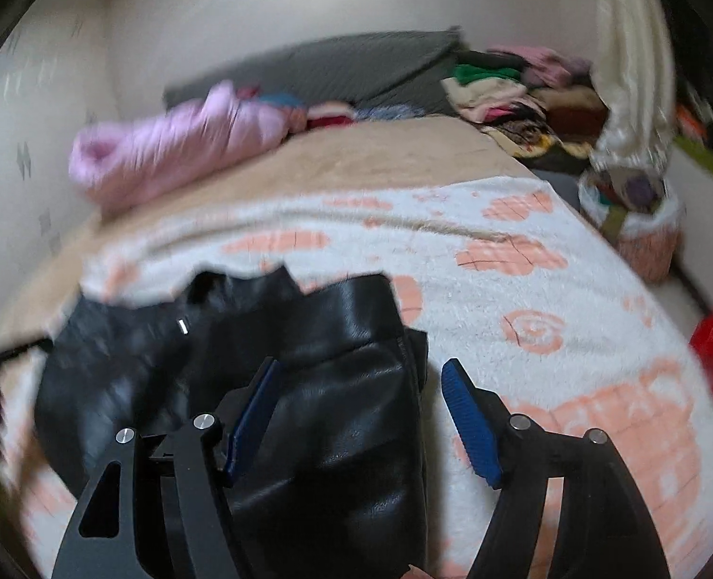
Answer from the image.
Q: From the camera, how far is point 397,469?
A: roughly 122 millimetres
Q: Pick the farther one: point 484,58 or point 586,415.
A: point 484,58
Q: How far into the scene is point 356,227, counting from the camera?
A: roughly 427 millimetres
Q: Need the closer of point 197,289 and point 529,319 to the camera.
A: point 529,319
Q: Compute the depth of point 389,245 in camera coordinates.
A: roughly 380 millimetres
